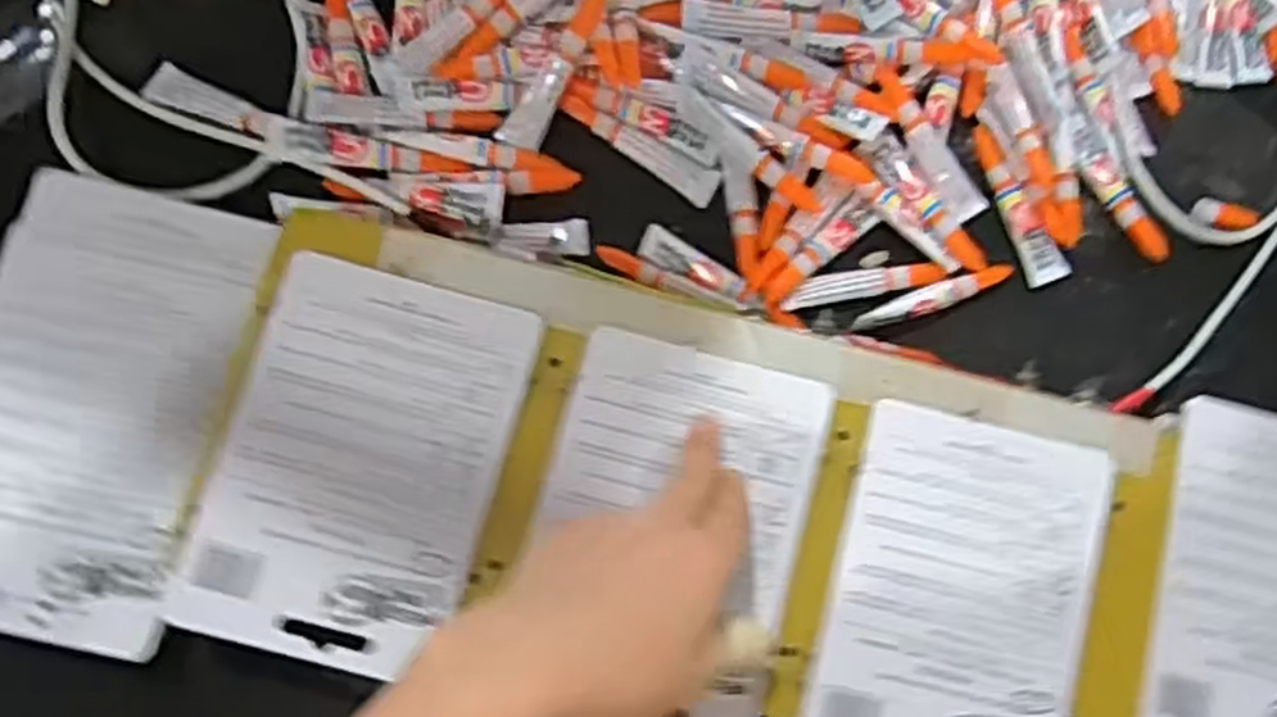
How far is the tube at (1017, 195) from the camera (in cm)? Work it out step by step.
Edges: (974, 126), (1052, 284)
Real size ≈ 8.9 cm
Size in pixels = √((1052 - 974)² + (284 - 126)²) = 176 px
Focal length ≈ 990 px
Depth = focal length × real size / size in pixels = 990 × 8.9 / 176 = 50.1 cm
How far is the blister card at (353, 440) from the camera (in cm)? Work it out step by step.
Edges: (407, 278), (291, 659)
Real size ≈ 16.7 cm
Size in pixels = √((407 - 291)² + (659 - 278)²) = 398 px
Depth = focal length × real size / size in pixels = 990 × 16.7 / 398 = 41.5 cm
